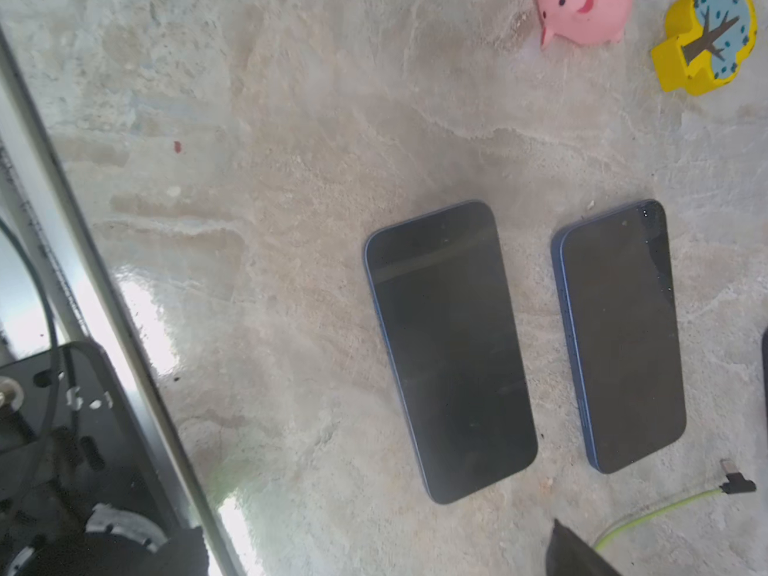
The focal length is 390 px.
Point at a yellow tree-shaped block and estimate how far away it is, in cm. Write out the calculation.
Position in the image: (704, 50)
Opposite edges: (653, 59), (756, 18)
Size in the image = sqrt((756 - 653)**2 + (59 - 18)**2) = 111 px
Actual size ~ 5.8 cm
Depth = focal length * actual size / size in the image = 390 * 5.8 / 111 = 20.4 cm
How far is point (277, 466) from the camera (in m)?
0.196
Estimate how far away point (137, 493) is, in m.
0.172
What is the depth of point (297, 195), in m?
0.182
